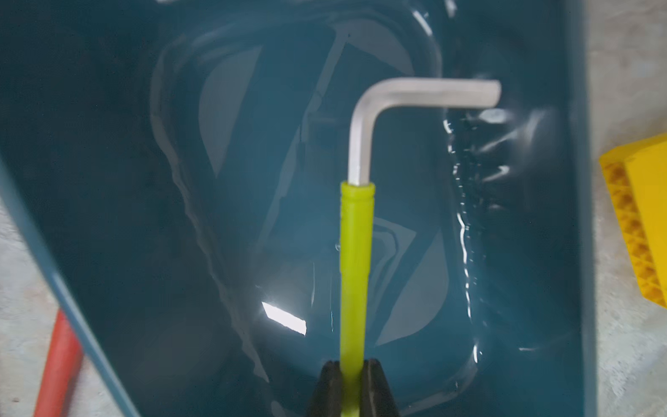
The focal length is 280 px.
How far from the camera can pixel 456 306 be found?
15.8 cm

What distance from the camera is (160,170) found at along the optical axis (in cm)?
13.7

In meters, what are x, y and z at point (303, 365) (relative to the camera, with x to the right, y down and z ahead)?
(-0.017, 0.088, 0.173)

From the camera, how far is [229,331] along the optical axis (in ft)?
0.533

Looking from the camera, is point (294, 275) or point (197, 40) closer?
point (197, 40)

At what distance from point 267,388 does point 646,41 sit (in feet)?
0.884

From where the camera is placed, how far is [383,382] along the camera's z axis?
81mm

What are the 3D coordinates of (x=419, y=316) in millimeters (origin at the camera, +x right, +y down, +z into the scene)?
(50, 58, 161)

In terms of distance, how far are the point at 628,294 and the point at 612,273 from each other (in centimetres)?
2.0

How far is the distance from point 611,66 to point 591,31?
20mm

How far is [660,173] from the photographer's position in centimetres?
13.1

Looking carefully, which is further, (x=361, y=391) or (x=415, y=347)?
(x=415, y=347)

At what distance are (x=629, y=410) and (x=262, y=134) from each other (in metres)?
0.301

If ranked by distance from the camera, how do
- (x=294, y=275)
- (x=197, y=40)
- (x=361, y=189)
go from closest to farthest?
(x=361, y=189) < (x=197, y=40) < (x=294, y=275)

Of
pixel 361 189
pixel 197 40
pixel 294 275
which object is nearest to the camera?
pixel 361 189

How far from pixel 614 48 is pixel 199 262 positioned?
0.232 m

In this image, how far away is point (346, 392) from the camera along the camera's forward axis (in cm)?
8.4

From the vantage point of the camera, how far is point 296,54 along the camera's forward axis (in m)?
0.126

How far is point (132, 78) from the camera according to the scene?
0.122 m

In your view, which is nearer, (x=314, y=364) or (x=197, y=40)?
(x=197, y=40)

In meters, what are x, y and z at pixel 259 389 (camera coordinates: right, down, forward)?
(-0.043, 0.101, 0.174)

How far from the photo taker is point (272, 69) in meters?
0.128

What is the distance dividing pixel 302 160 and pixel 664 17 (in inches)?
7.51
